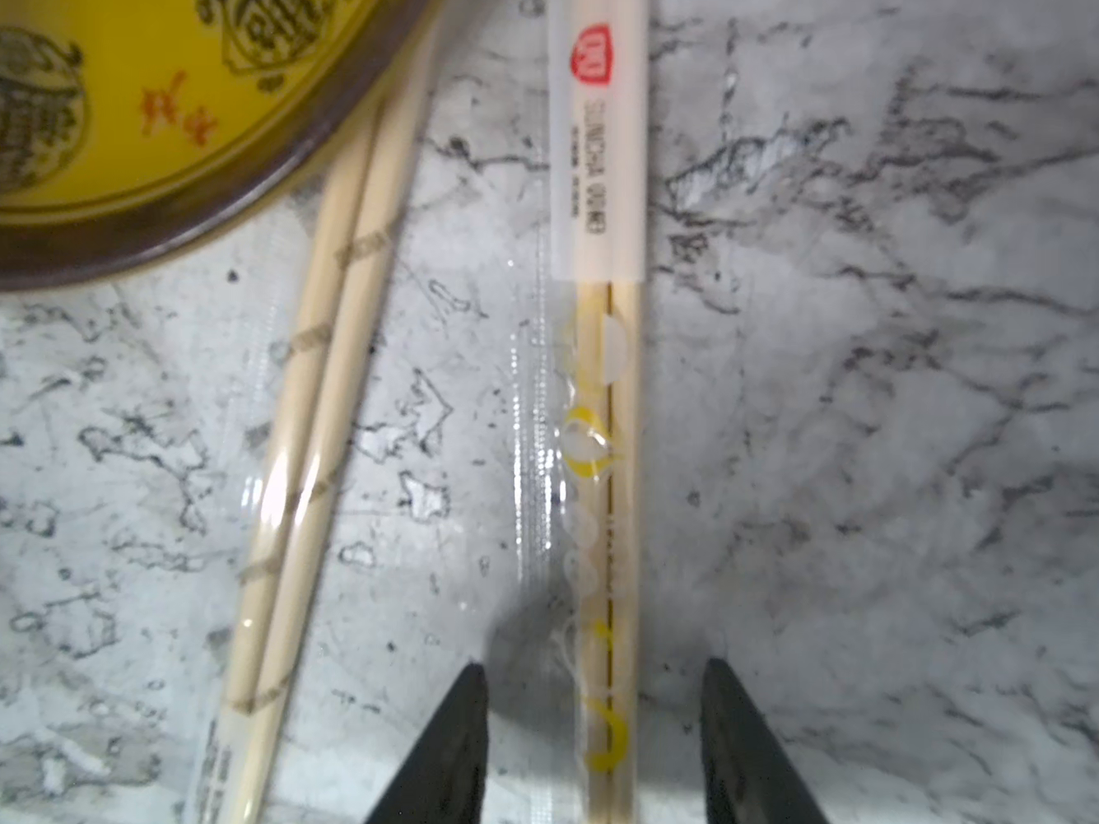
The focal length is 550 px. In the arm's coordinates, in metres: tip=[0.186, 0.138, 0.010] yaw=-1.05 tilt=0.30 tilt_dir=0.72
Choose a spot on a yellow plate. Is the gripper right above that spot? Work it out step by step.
Yellow plate: pixel (132, 59)
Going straight down, the gripper lands at: (597, 697)
Gap right in the picture ≈ -0.066 m
Gap up in the picture ≈ 0.094 m
Picture right, in the arm's axes = (cos(yaw), sin(yaw)) = (cos(-1.05), sin(-1.05)) = (0.498, -0.867)
Picture up, in the arm's axes = (-sin(yaw), cos(yaw)) = (0.867, 0.498)
Move = gap right × picture right + gap up × picture up = -0.066 × (0.498, -0.867) + 0.094 × (0.867, 0.498) = (0.049, 0.104) m
Goal = tip + move = (0.186, 0.138) + (0.049, 0.104) = (0.235, 0.242) m
Length of the move = √(0.049² + 0.104²) = 0.115 m
Lined up (within 0.02 m)? 0.115 ≥ 0.02, so no
